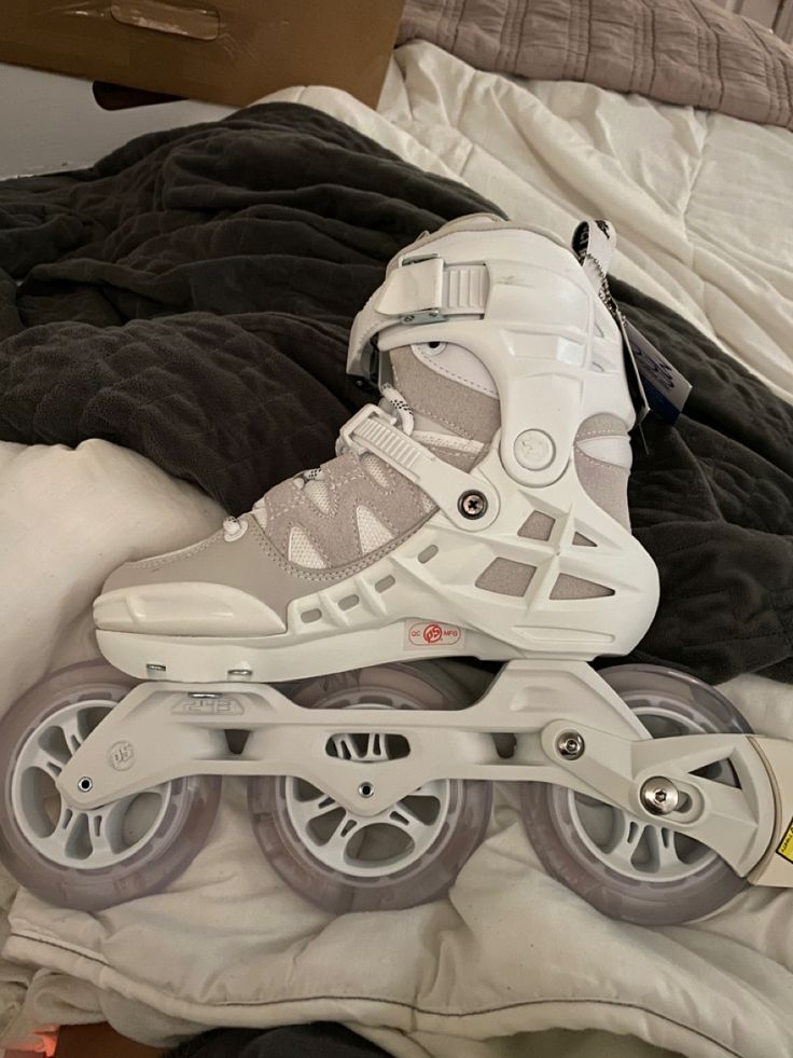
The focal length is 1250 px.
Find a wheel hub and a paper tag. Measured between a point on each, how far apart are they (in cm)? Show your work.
Wheel hub: pixel (69, 823), depth: about 55.7 cm
Paper tag: pixel (657, 376), depth: about 60.1 cm
Offset in the image plane: about 33.9 cm
Depth offset = 60.1 - 55.7 = 4.4 cm
Distance = sqrt(offset in the image plane^2 + depth offset^2) = sqrt(33.9^2 + 4.4^2) = 34.2 cm
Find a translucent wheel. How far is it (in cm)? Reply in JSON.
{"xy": [626, 840], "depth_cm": 54.6}
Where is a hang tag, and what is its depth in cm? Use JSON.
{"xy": [632, 373], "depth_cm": 56.3}
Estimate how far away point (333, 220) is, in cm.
73.2
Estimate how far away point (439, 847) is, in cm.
55.1
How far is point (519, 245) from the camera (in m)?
0.52
